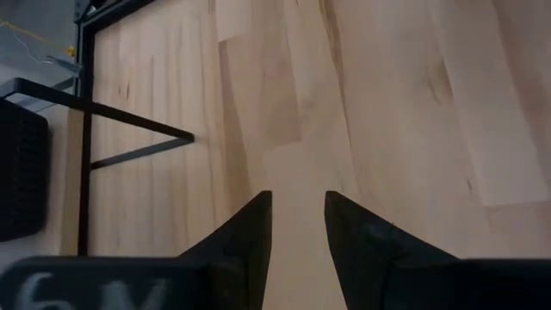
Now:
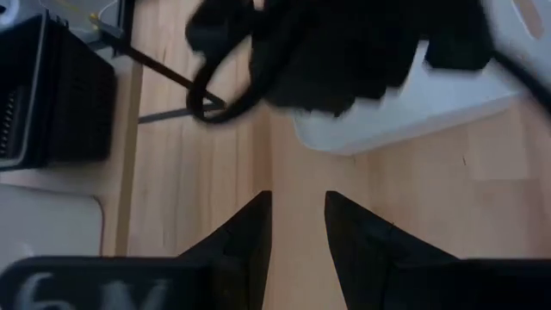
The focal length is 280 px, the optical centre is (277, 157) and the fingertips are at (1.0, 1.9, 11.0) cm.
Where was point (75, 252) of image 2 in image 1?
out of view
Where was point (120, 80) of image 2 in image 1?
[56, 133]
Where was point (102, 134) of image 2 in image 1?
[30, 200]
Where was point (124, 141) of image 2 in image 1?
[60, 204]
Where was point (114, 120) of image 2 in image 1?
[49, 180]
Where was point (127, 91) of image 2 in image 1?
[64, 144]
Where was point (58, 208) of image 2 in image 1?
out of view
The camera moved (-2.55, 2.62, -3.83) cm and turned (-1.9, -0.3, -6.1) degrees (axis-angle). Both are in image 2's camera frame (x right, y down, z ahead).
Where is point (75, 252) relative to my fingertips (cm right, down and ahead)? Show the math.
Match in image 1: out of view, so can't triangulate
Depth by eye ≈ 20.2 cm
Right of the camera ≈ -14.8 cm
Down from the camera ≈ 7.0 cm
Offset = (right, down, depth) − fingertips = (-14.8, 7.0, 20.2) − (1.0, 1.9, 11.0) = (-15.8, 5.1, 9.2) cm
Between the fingers? no
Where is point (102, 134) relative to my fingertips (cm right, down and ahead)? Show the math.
Match in image 1: (30, 200)
Lens distortion: small
With the camera's turn undone = (30, 200) rotated by (1.9, 0.3, 6.1) degrees = (31, 164)
Parallax in x = 31 − 102 = -71 px
Pixels from centre = 31 − 277 = -246 px
Depth = (focal length × move right − pixels from centre × move ahead) / parallax = (280 × (-2.55) − (-246) × (-3.83)) / (-71) = (-714 − 942.18) / (-71) = -1656.18 / (-71) = 23.3 cm
Right of the camera ≈ -14.7 cm
Down from the camera ≈ -1.9 cm
Offset = (right, down, depth) − fingertips = (-14.7, -1.9, 23.3) − (1.0, 1.9, 11.0) = (-15.7, -3.8, 12.3) cm
Between the fingers? no
